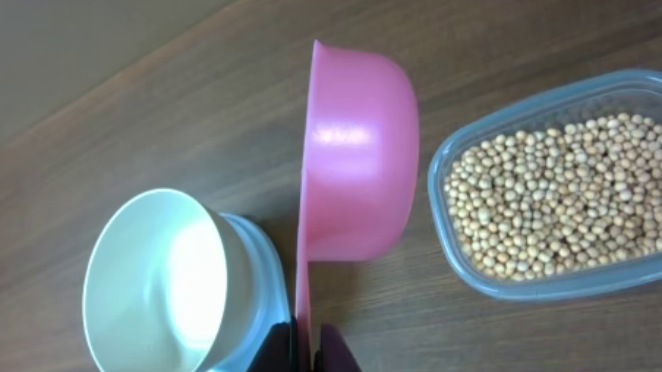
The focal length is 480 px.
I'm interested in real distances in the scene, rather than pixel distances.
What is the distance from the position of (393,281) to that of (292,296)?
0.10 meters

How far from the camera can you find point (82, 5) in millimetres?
519

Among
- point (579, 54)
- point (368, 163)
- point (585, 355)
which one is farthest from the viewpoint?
point (579, 54)

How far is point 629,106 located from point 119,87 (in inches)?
23.03

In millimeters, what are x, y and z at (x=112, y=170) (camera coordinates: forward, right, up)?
(602, -285, 20)

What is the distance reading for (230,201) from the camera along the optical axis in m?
0.50

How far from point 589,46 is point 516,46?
53 millimetres

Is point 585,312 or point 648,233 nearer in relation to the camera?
point 648,233

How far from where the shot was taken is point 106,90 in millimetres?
646

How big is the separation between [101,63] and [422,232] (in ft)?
1.61

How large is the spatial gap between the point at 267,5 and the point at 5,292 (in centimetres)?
55.0

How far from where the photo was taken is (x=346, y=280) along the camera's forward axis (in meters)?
0.42

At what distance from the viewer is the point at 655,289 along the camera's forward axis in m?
0.32

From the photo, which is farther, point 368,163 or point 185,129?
point 185,129

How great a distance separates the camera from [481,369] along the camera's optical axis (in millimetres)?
354

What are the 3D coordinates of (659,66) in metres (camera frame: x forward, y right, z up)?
(0.342, 0.231, 0.084)

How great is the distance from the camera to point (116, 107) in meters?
0.63

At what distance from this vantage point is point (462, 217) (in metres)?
0.32

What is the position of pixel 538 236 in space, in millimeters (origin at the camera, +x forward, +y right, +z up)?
(299, 127, -31)

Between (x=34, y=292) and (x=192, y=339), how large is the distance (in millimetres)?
328

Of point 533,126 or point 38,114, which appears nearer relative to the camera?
point 533,126

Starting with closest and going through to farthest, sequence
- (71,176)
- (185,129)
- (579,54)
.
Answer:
(579,54)
(185,129)
(71,176)

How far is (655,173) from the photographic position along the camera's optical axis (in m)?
0.30
